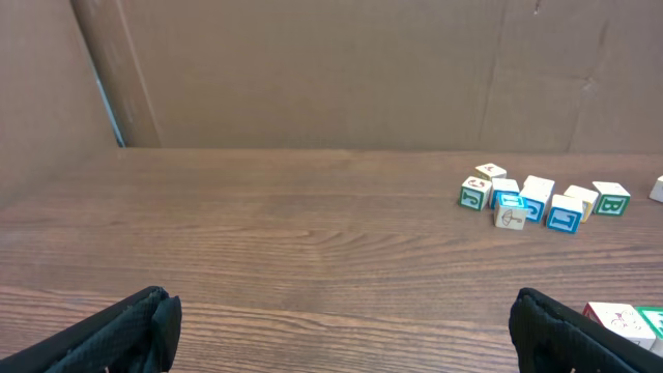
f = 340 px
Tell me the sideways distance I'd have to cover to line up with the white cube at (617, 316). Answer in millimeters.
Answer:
Right: 210 mm
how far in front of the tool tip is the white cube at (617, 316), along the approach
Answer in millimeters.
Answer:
107 mm
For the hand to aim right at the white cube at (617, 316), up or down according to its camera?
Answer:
Down
